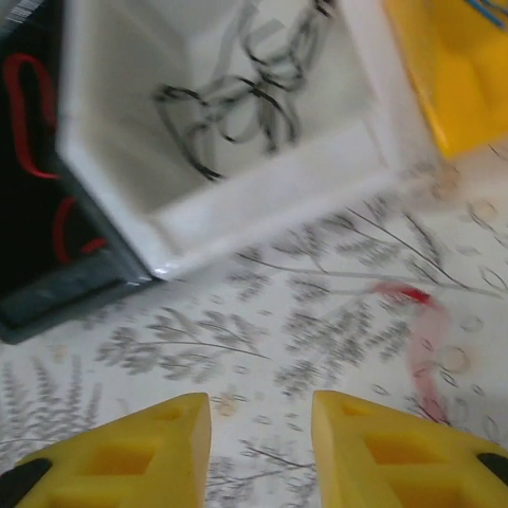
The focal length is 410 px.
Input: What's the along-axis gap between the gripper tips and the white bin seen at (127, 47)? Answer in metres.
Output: 0.159 metres
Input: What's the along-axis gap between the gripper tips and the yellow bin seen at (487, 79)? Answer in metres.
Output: 0.056 metres
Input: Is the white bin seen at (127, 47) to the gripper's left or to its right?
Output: left
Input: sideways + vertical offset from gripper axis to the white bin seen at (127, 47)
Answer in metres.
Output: left by 0.064 metres / up by 0.079 metres
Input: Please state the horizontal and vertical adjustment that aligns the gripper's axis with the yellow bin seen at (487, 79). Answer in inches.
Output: right by 2.6 inches / up by 2.7 inches
